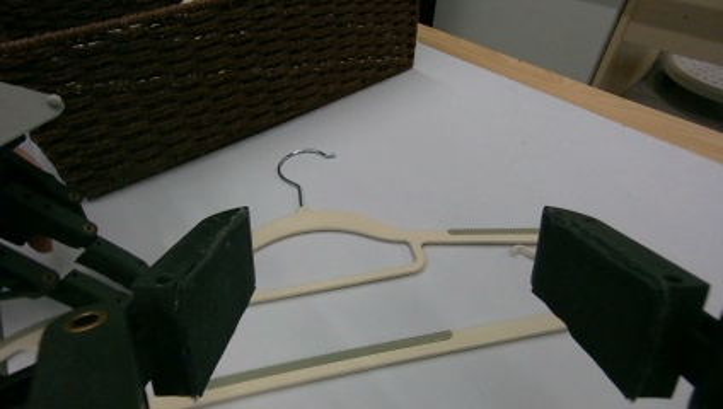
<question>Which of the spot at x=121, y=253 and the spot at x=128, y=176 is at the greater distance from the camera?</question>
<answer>the spot at x=128, y=176</answer>
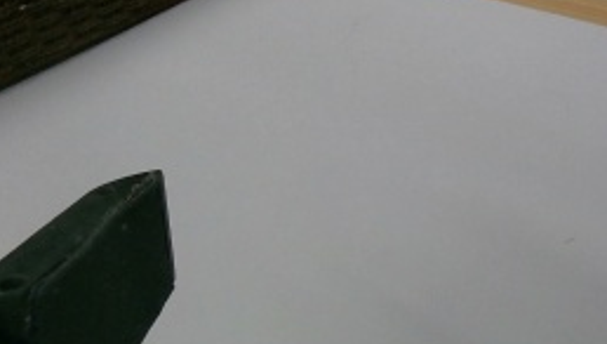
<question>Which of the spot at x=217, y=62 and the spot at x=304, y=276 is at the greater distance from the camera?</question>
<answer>the spot at x=217, y=62</answer>
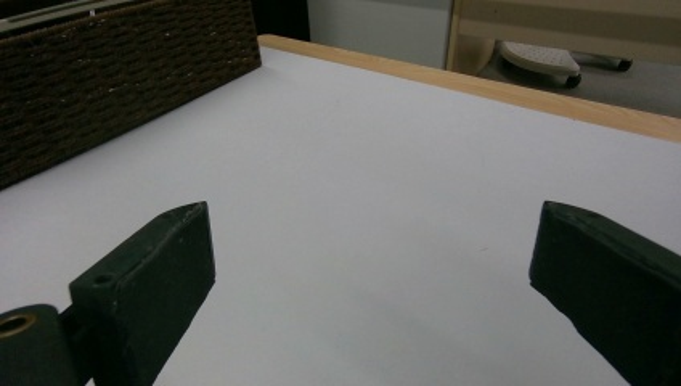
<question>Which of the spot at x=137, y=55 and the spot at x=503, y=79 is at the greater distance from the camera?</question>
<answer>the spot at x=503, y=79</answer>
